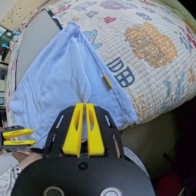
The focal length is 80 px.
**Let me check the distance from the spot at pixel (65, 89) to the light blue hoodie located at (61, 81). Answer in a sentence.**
The actual distance between the spot at pixel (65, 89) and the light blue hoodie located at (61, 81) is close to 1.0 inches.

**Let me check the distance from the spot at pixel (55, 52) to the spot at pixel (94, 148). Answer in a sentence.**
The actual distance between the spot at pixel (55, 52) and the spot at pixel (94, 148) is close to 10.5 inches.

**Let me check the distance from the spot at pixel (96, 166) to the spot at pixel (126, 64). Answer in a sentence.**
The actual distance between the spot at pixel (96, 166) and the spot at pixel (126, 64) is close to 8.3 inches.

